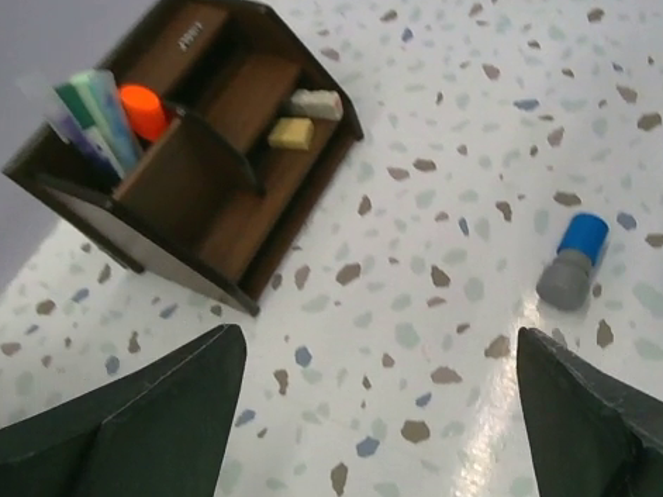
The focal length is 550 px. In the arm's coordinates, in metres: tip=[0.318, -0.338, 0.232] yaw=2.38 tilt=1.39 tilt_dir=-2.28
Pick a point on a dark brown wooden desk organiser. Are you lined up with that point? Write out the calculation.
Dark brown wooden desk organiser: pixel (252, 209)
Spot straight below the gripper: (476, 472)
Offset right in the picture ≈ -0.151 m
Offset up in the picture ≈ 0.184 m
Picture right, in the arm's axes = (cos(yaw), sin(yaw)) = (cos(2.38), sin(2.38)) = (-0.724, 0.690)
Picture up, in the arm's axes = (-sin(yaw), cos(yaw)) = (-0.690, -0.724)
Move = offset right × picture right + offset up × picture up = -0.151 × (-0.724, 0.690) + 0.184 × (-0.690, -0.724) = (-0.018, -0.237) m
Goal = tip + move = (0.318, -0.338) + (-0.018, -0.237) = (0.300, -0.575) m
Distance to move = √((-0.018)² + (-0.237)²) = 0.238 m
Lined up (within 0.02 m)? 0.238 ≥ 0.02, so no
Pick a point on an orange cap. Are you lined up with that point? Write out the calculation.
Orange cap: pixel (142, 111)
Spot straight below the gripper: (476, 472)
Offset right in the picture ≈ -0.176 m
Offset up in the picture ≈ 0.192 m
Picture right, in the arm's axes = (cos(yaw), sin(yaw)) = (cos(2.38), sin(2.38)) = (-0.724, 0.690)
Picture up, in the arm's axes = (-sin(yaw), cos(yaw)) = (-0.690, -0.724)
Move = offset right × picture right + offset up × picture up = -0.176 × (-0.724, 0.690) + 0.192 × (-0.690, -0.724) = (-0.005, -0.260) m
Goal = tip + move = (0.318, -0.338) + (-0.005, -0.260) = (0.313, -0.598) m
Distance to move = √((-0.005)² + (-0.260)²) = 0.260 m
Lined up (within 0.02 m)? 0.260 ≥ 0.02, so no
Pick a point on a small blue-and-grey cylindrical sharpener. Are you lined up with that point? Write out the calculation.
Small blue-and-grey cylindrical sharpener: pixel (573, 259)
Spot straight below the gripper: (476, 472)
Offset right in the picture ≈ 0.076 m
Offset up in the picture ≈ 0.125 m
Picture right, in the arm's axes = (cos(yaw), sin(yaw)) = (cos(2.38), sin(2.38)) = (-0.724, 0.690)
Picture up, in the arm's axes = (-sin(yaw), cos(yaw)) = (-0.690, -0.724)
Move = offset right × picture right + offset up × picture up = 0.076 × (-0.724, 0.690) + 0.125 × (-0.690, -0.724) = (-0.141, -0.038) m
Goal = tip + move = (0.318, -0.338) + (-0.141, -0.038) = (0.177, -0.376) m
Distance to move = √((-0.141)² + (-0.038)²) = 0.146 m
Lined up (within 0.02 m)? 0.146 ≥ 0.02, so no
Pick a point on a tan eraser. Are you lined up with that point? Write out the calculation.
Tan eraser: pixel (287, 133)
Spot straight below the gripper: (476, 472)
Offset right in the picture ≈ -0.124 m
Offset up in the picture ≈ 0.243 m
Picture right, in the arm's axes = (cos(yaw), sin(yaw)) = (cos(2.38), sin(2.38)) = (-0.724, 0.690)
Picture up, in the arm's axes = (-sin(yaw), cos(yaw)) = (-0.690, -0.724)
Move = offset right × picture right + offset up × picture up = -0.124 × (-0.724, 0.690) + 0.243 × (-0.690, -0.724) = (-0.078, -0.261) m
Goal = tip + move = (0.318, -0.338) + (-0.078, -0.261) = (0.240, -0.599) m
Distance to move = √((-0.078)² + (-0.261)²) = 0.272 m
Lined up (within 0.02 m)? 0.272 ≥ 0.02, so no
